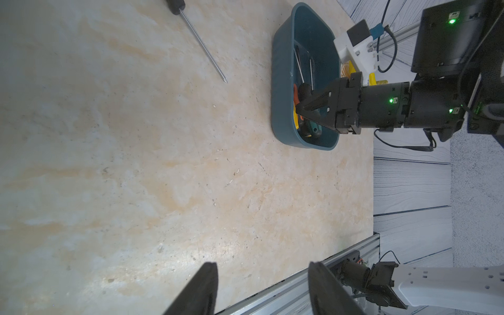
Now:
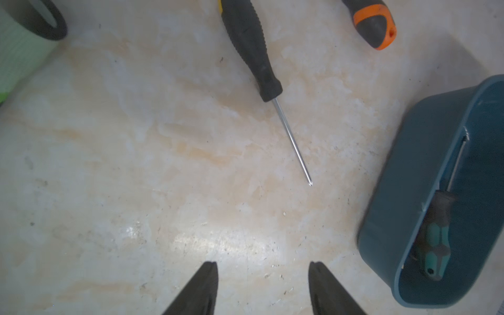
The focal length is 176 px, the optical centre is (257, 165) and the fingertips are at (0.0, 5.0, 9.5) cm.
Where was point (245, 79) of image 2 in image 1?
out of view
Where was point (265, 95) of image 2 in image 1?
[173, 9]
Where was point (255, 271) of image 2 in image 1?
[205, 155]
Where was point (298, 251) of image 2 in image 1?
[233, 137]
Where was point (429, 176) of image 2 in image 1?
[288, 66]
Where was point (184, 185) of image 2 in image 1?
[123, 75]
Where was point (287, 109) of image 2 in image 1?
[193, 25]
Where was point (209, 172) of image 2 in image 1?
[144, 66]
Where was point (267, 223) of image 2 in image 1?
[203, 113]
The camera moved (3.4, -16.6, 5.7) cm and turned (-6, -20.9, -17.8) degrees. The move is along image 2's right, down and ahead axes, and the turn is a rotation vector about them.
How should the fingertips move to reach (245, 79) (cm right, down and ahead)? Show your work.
In image 1: out of view, so can't triangulate
Depth by eye ≈ 16.3 cm
Right of the camera ≈ -1.0 cm
Down from the camera ≈ -7.5 cm
Offset = (right, down, depth) − fingertips = (-1.0, -7.5, 16.3) − (0.0, 5.0, 9.5) = (-1.0, -12.5, 6.8) cm
Between the fingers? no
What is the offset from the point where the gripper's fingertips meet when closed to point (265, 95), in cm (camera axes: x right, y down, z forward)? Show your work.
In image 1: (173, 9)
Lens distortion: small, but non-square pixels can throw off triangulation
Depth by eye ≈ 15.8 cm
Right of the camera ≈ 0.7 cm
Down from the camera ≈ -5.9 cm
Offset = (right, down, depth) − fingertips = (0.7, -5.9, 15.8) − (0.0, 5.0, 9.5) = (0.7, -10.9, 6.3) cm
Between the fingers? no
